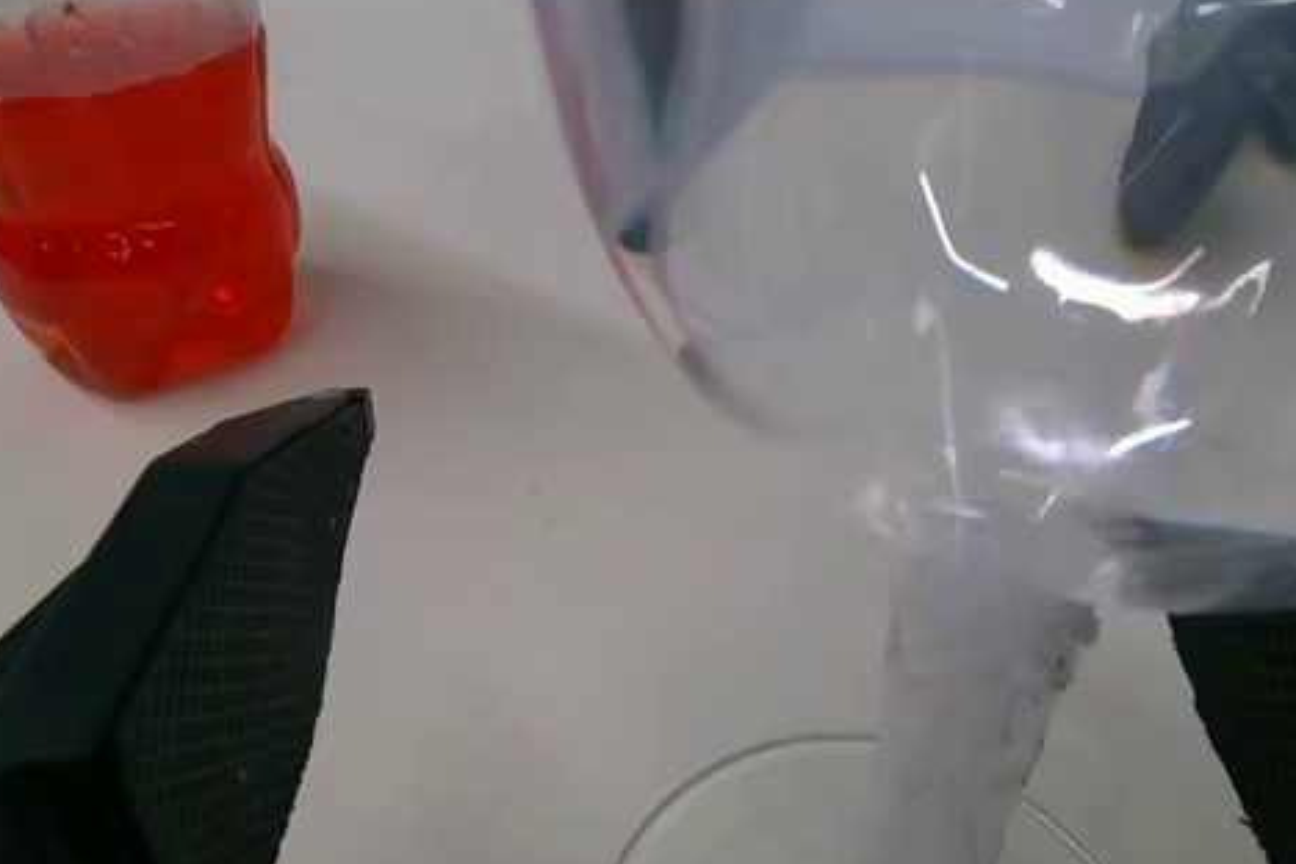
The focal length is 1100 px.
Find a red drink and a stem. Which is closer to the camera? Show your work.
Red drink: at (106, 131), depth ~ 21.6 cm
Stem: at (981, 649), depth ~ 8.5 cm
Comparison: 8.5 < 21.6
Closer: stem
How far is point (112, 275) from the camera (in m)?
0.23
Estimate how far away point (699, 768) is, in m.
0.16
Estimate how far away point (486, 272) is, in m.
0.28
